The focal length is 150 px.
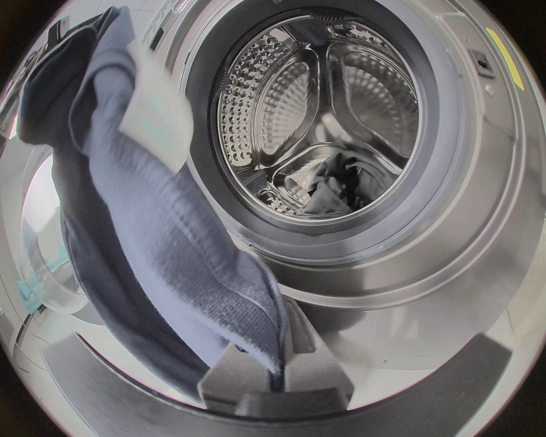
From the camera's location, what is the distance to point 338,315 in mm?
166

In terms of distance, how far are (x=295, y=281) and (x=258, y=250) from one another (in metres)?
0.07

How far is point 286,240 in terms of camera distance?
0.19m

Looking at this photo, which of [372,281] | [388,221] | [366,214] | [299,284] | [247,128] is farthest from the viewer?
[247,128]

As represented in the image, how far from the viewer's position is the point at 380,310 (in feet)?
0.42

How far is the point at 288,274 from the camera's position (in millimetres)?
194

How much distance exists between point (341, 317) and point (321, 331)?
6.7 centimetres

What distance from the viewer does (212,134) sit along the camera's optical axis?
23.3 cm

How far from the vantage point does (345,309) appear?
0.16 meters

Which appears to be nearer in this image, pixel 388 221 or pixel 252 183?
pixel 388 221

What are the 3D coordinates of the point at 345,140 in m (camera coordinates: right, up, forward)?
(0.175, 0.190, 0.316)

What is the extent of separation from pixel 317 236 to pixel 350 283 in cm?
7.2

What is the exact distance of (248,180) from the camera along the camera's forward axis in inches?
15.19

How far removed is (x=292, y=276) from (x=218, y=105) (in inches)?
11.90

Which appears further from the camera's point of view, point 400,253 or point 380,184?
point 380,184

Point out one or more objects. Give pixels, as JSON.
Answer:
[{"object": "blue garment", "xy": [171, 251]}]

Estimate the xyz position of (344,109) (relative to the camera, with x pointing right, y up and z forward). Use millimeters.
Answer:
(166, 253, 279)

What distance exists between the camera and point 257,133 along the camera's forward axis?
448 millimetres
